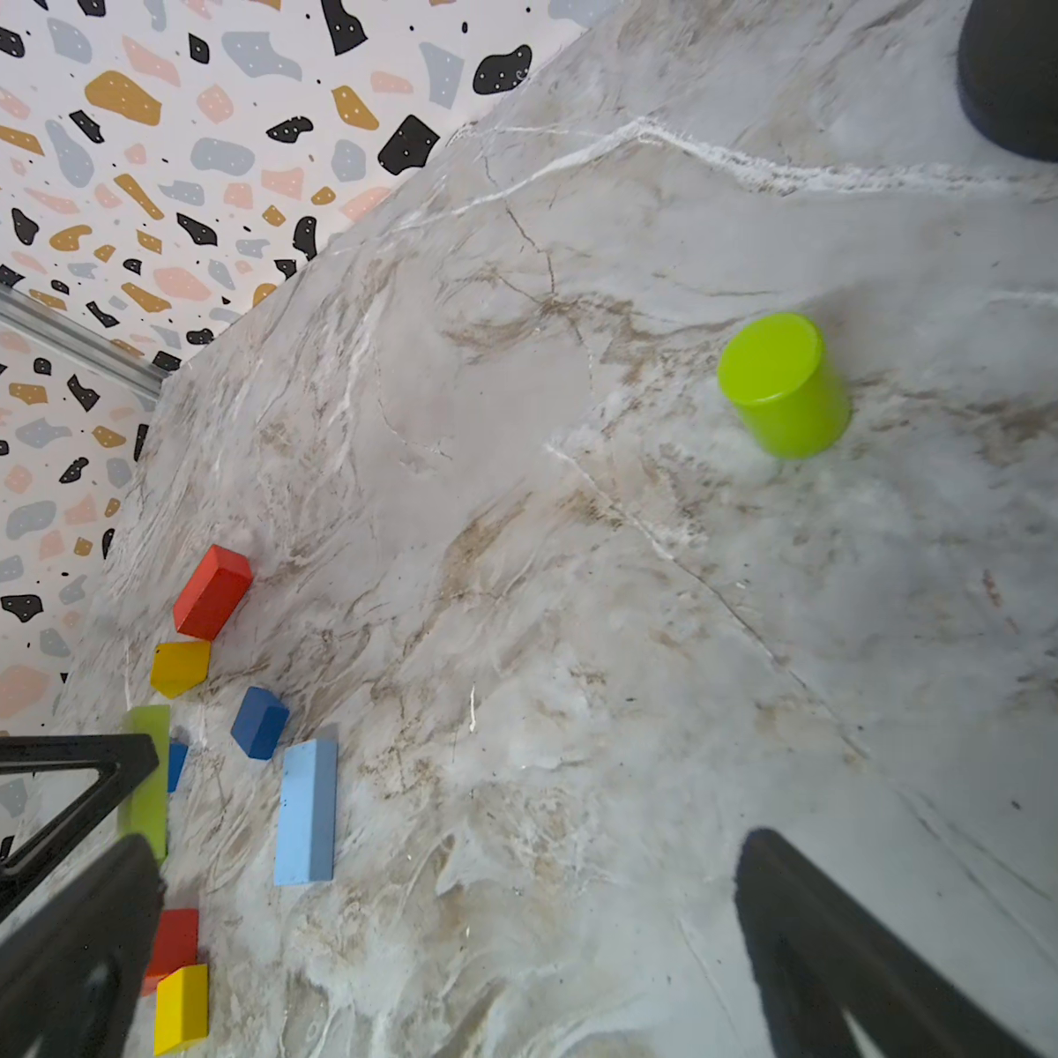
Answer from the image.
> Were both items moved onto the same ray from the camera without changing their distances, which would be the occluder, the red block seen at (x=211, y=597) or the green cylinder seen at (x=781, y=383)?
the green cylinder
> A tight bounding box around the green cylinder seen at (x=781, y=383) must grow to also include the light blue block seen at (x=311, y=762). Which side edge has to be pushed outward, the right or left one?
left
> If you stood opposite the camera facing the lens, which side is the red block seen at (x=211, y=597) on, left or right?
right
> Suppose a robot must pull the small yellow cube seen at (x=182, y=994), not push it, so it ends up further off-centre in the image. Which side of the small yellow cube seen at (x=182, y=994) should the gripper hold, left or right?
left
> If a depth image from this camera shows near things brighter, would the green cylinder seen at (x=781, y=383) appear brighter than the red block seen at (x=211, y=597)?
yes
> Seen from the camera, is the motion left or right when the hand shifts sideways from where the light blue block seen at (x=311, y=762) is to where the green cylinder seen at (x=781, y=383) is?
right
